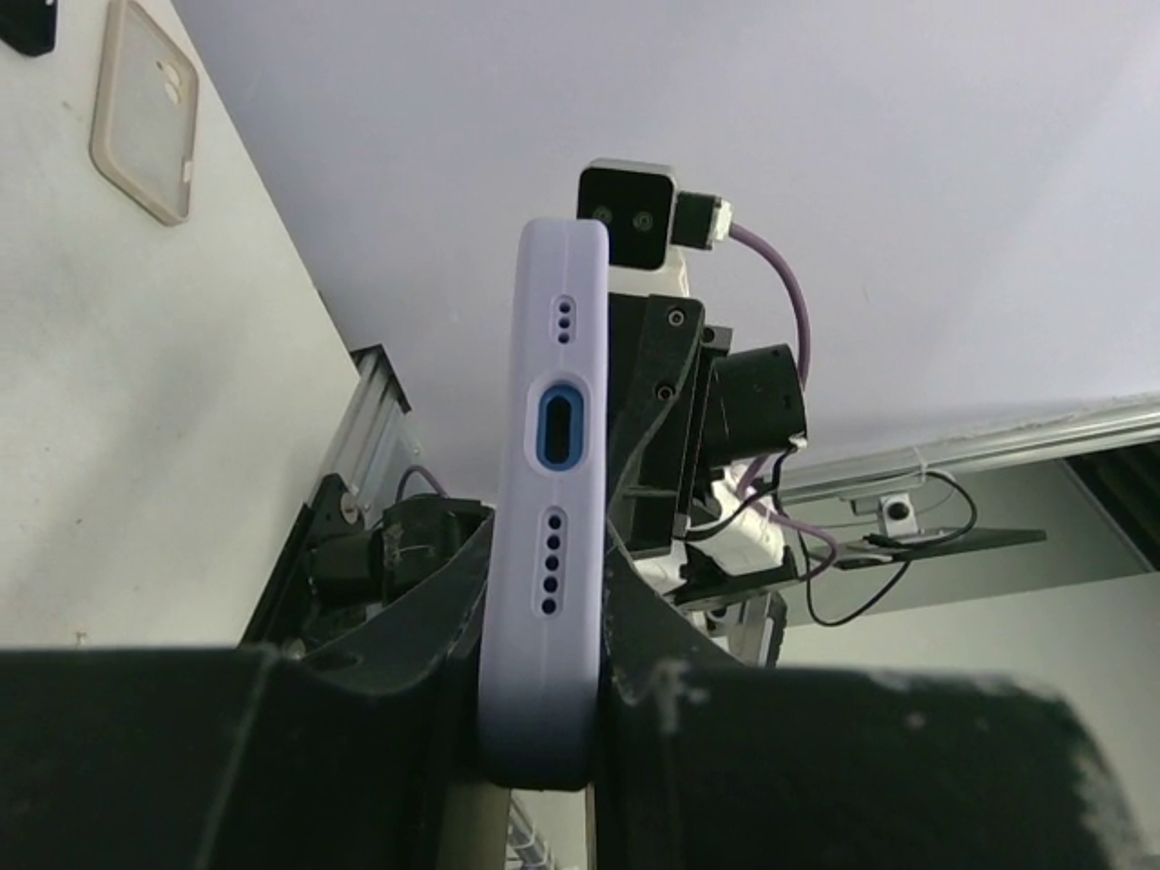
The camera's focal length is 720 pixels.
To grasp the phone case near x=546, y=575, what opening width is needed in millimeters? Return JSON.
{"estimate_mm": 13}
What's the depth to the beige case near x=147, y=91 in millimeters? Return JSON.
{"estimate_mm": 496}
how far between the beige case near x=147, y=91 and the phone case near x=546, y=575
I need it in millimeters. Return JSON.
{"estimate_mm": 573}
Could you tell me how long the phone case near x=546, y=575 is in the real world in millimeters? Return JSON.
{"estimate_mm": 78}
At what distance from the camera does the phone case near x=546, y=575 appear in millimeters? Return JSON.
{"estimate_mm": 83}
